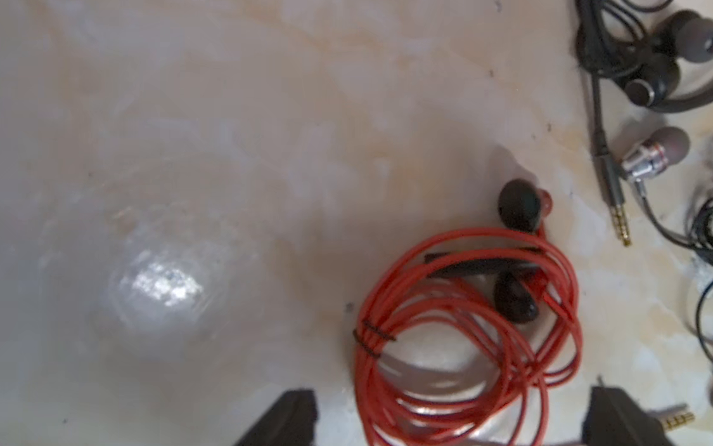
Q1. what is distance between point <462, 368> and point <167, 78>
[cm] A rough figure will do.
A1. Approx. 11 centimeters

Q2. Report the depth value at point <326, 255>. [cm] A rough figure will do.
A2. Approx. 12 centimeters

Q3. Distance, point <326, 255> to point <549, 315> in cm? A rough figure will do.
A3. Approx. 7 centimeters

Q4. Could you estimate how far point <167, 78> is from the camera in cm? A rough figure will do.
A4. Approx. 12 centimeters

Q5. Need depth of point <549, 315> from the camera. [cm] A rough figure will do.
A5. Approx. 13 centimeters

